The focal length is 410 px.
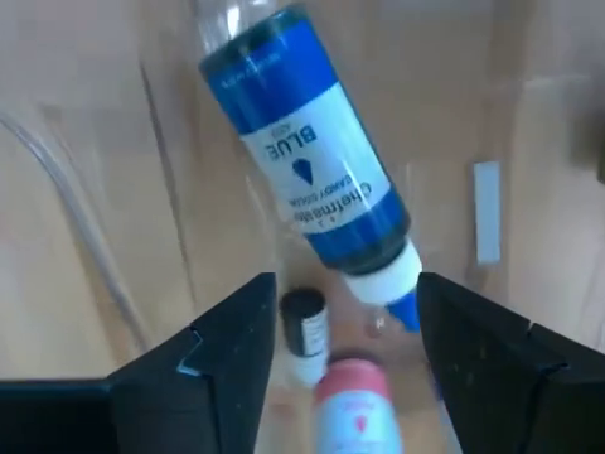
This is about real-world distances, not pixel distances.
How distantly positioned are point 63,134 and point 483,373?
16.0 cm

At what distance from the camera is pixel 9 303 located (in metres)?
0.19

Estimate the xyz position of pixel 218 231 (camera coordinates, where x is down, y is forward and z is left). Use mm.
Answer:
(2, 173, 35)

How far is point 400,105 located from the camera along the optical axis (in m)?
0.15

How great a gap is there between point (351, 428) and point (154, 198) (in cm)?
12.0

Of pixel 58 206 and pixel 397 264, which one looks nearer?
pixel 397 264

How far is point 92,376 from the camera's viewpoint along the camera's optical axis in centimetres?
21.3

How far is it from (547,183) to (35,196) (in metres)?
0.20

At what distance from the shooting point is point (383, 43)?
138 millimetres

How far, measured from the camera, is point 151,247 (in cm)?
17.8

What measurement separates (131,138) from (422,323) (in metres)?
0.12

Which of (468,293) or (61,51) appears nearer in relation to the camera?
(468,293)

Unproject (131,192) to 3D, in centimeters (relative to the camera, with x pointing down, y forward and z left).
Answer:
(-1.4, 16.7, 6.8)

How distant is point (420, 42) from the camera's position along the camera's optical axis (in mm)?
137

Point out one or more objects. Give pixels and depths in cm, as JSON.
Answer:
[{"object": "blue-labelled bottle", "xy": [308, 150], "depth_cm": 12.2}]

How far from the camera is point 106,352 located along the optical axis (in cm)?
20.5

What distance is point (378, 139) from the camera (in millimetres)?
153
